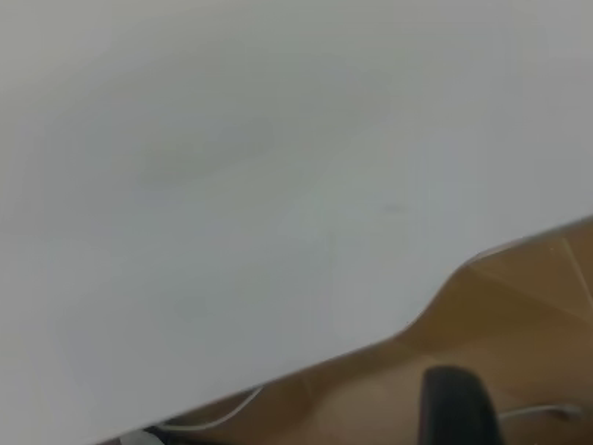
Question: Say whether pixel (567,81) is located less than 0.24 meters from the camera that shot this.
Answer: no

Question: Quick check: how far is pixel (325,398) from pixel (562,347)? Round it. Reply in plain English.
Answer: Around 0.35 meters.

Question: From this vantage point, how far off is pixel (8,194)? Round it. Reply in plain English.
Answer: 0.43 meters, roughly.

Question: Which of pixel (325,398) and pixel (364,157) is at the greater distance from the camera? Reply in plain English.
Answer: Looks like pixel (325,398).

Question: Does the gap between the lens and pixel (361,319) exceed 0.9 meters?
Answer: no

